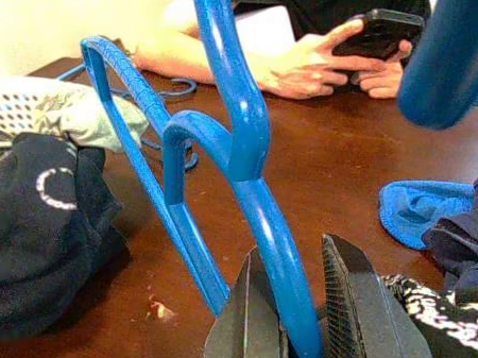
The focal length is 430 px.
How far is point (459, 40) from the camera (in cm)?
6.9
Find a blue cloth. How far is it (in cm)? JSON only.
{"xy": [412, 205], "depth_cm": 39.4}
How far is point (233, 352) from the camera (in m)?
0.07
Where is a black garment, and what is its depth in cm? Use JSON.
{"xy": [18, 234], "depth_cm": 27.0}
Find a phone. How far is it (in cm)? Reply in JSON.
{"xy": [387, 27], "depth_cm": 50.6}
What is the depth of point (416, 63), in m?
0.08
